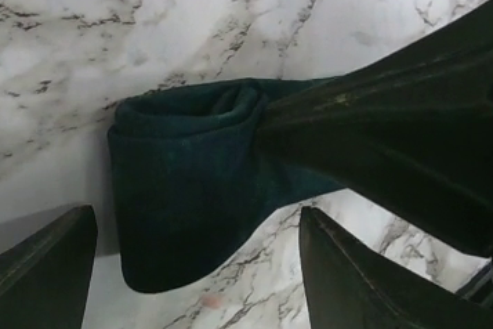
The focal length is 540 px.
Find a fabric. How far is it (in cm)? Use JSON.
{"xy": [195, 190], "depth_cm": 14.7}
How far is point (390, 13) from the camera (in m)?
0.262
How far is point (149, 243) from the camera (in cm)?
14.4
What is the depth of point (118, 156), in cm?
14.6
